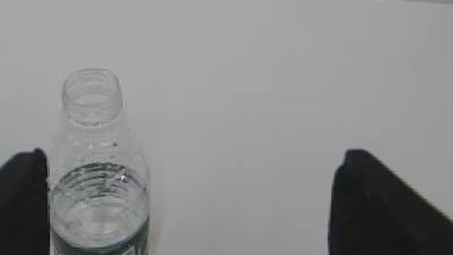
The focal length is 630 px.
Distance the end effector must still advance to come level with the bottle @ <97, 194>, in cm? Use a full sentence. Looking down the gripper's axis, the fingertips are behind the bottle @ <97, 194> by 17.3 cm.
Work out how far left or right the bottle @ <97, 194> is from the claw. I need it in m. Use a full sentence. Taken left-right from the claw, the bottle @ <97, 194> is located 0.044 m left.
